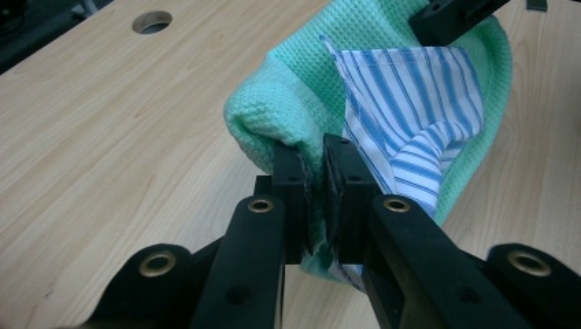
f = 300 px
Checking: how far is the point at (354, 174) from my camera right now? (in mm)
approx. 85 mm
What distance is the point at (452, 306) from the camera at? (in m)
approx. 0.047 m
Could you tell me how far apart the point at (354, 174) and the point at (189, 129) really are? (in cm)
approx. 22.0 cm
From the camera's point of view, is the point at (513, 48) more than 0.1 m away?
yes
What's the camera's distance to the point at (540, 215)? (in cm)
approx. 21.3 cm
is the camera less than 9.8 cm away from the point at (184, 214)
no
